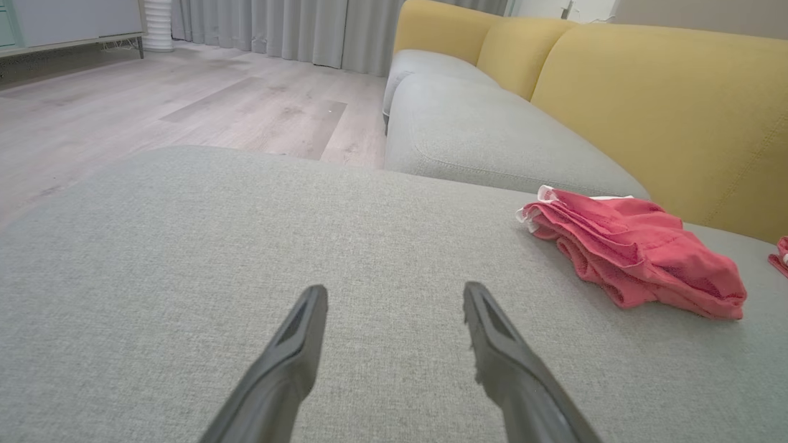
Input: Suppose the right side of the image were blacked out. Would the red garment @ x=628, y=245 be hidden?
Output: Yes.
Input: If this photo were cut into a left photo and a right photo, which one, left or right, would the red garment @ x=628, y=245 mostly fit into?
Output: Right.
